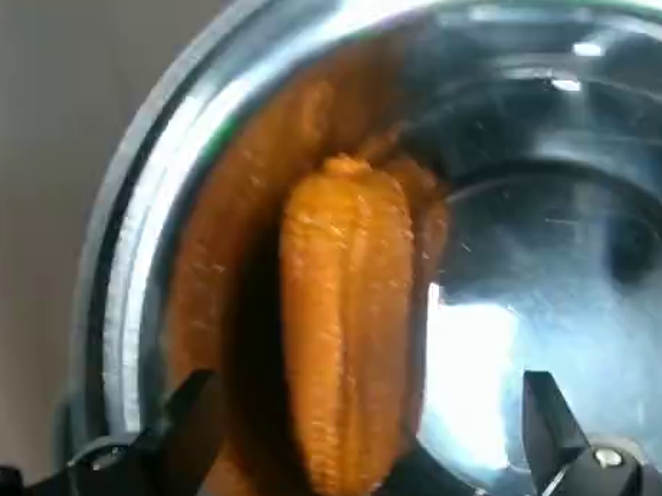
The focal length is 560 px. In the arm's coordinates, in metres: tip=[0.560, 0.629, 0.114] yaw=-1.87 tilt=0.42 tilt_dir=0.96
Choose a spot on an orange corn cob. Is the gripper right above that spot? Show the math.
Orange corn cob: pixel (346, 312)
Going straight down, the gripper lands at: (462, 318)
Error right in the picture ≈ -0.024 m
Error up in the picture ≈ 0.011 m
Picture right, in the arm's axes = (cos(yaw), sin(yaw)) = (cos(-1.87), sin(-1.87)) = (-0.295, -0.956)
Picture up, in the arm's axes = (-sin(yaw), cos(yaw)) = (0.956, -0.295)
Move = error right × picture right + error up × picture up = -0.024 × (-0.295, -0.956) + 0.011 × (0.956, -0.295) = (0.018, 0.020) m
Target = tip + move = (0.560, 0.629) + (0.018, 0.020) = (0.578, 0.649) m
Length of the move = √(0.018² + 0.020²) = 0.027 m
Lined up (within 0.02 m)? 0.027 ≥ 0.02, so no
